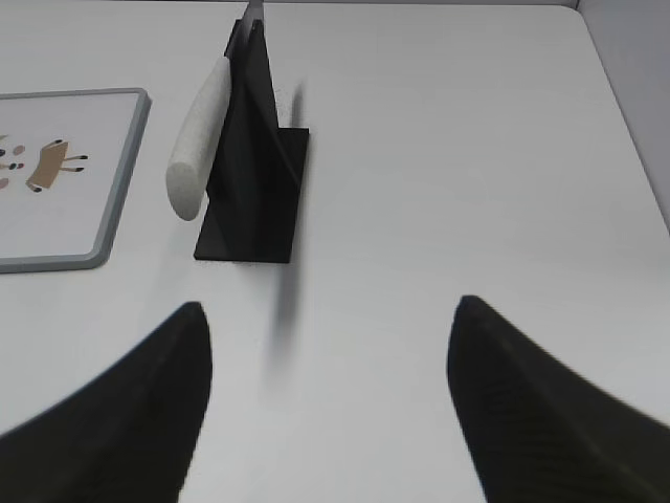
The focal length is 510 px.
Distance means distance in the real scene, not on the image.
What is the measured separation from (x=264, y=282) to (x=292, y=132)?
16.6 cm

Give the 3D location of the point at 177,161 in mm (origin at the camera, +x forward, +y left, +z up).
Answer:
(275, 85, 37)

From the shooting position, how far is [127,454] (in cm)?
7.4

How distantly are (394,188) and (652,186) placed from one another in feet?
0.735

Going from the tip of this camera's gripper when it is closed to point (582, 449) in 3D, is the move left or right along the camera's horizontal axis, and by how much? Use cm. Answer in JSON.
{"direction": "right", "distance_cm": 3.2}

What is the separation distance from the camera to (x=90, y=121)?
20.21 inches

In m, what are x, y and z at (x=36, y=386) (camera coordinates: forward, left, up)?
(0.360, 0.209, -0.107)

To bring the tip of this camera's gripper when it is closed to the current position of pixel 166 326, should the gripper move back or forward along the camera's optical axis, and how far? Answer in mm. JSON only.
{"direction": "back", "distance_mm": 18}

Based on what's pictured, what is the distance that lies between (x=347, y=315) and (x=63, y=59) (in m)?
0.448

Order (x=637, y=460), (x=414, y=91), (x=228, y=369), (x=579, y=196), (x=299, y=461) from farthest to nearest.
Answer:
(x=414, y=91) > (x=579, y=196) > (x=228, y=369) > (x=299, y=461) > (x=637, y=460)

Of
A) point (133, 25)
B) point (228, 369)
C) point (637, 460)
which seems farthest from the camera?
point (133, 25)

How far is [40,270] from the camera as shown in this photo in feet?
1.361

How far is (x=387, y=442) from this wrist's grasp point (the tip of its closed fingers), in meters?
0.242

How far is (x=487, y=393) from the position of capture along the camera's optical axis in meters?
0.098

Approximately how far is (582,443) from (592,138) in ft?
1.581

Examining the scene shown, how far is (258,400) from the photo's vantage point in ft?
1.151

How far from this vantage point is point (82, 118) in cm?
51.5

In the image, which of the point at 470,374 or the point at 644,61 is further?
the point at 644,61

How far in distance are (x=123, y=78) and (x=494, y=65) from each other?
0.399 m

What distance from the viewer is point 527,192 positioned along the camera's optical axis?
45.1 cm

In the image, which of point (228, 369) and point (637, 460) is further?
point (228, 369)

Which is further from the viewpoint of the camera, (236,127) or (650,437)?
(236,127)

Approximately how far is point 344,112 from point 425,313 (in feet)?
0.762

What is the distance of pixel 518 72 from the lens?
0.545 metres

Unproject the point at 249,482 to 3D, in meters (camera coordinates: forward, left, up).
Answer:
(0.321, 0.054, -0.156)

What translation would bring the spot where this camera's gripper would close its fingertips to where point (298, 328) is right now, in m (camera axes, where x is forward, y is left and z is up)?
(0.260, 0.027, -0.046)

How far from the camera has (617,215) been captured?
43.3 cm
